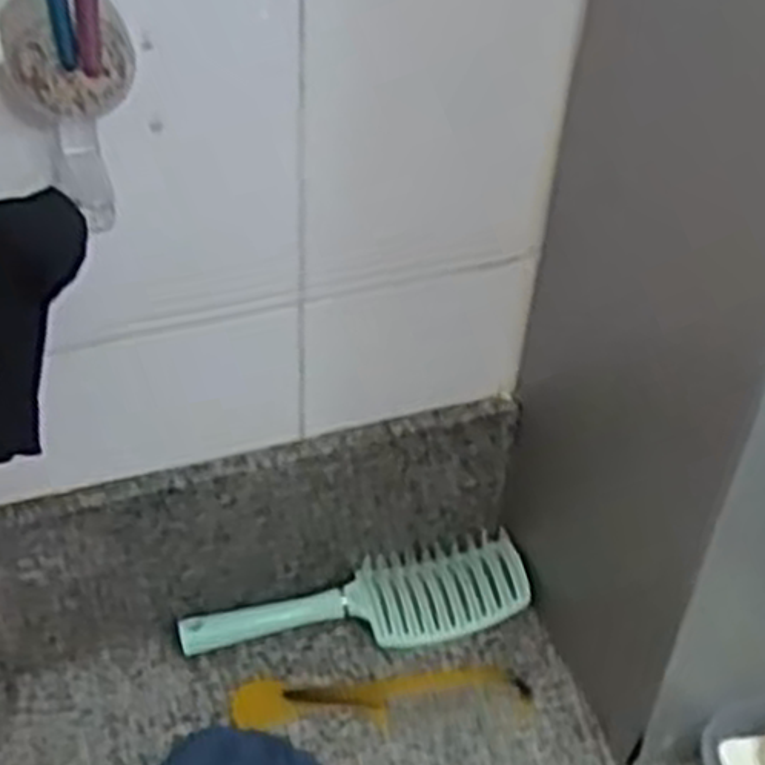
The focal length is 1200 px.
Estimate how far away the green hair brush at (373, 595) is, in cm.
87.4
